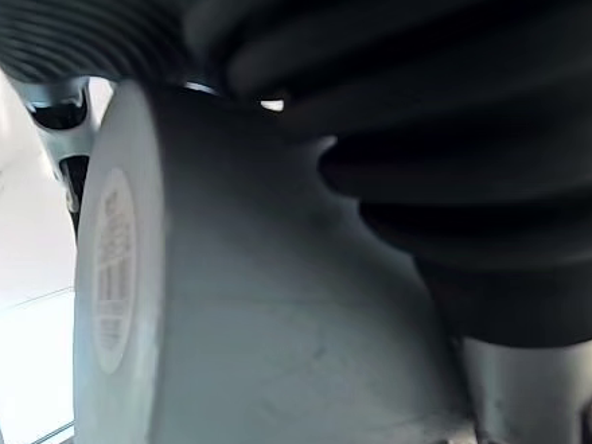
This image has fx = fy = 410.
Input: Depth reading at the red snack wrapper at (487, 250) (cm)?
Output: Can't see any red snack wrapper
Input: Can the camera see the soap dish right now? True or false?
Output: False
